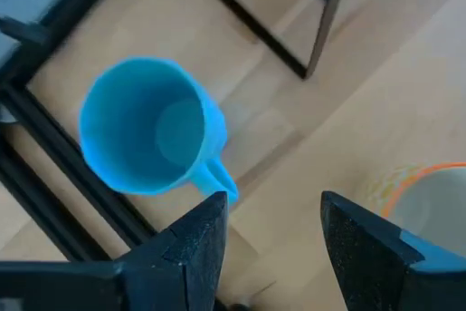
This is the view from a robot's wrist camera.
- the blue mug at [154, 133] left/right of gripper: left
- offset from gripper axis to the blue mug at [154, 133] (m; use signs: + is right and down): (-0.095, 0.022)
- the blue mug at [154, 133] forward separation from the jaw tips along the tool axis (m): 0.163
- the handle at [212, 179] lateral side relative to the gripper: left
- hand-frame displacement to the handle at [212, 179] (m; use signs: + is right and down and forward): (-0.032, 0.026, 0.074)
